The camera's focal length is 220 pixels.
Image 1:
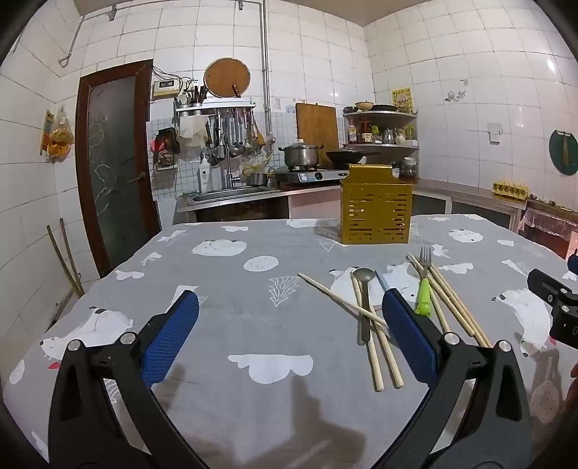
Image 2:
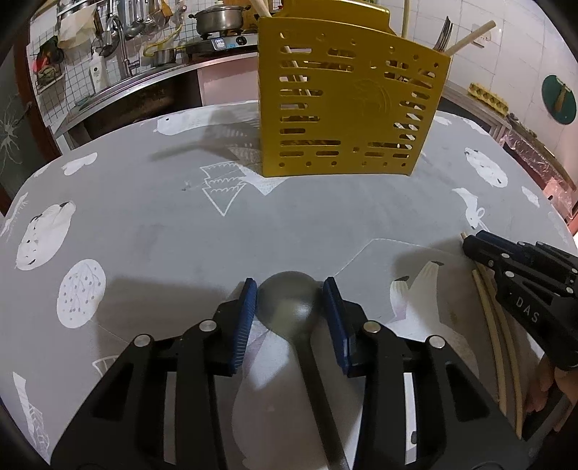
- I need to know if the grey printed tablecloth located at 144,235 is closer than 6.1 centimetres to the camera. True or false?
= False.
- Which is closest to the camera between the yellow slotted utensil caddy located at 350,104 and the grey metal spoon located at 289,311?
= grey metal spoon
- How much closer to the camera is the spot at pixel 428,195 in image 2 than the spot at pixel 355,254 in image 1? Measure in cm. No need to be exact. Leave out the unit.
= 23
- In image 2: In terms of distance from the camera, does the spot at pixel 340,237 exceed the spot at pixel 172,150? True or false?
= False.
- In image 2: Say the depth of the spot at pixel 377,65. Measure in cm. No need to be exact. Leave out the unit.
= 11
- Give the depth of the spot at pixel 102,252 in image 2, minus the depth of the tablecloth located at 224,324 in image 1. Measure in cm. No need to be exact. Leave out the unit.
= -11
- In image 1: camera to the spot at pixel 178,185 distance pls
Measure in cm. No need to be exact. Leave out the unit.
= 147
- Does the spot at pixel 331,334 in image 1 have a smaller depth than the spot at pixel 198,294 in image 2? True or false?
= False.
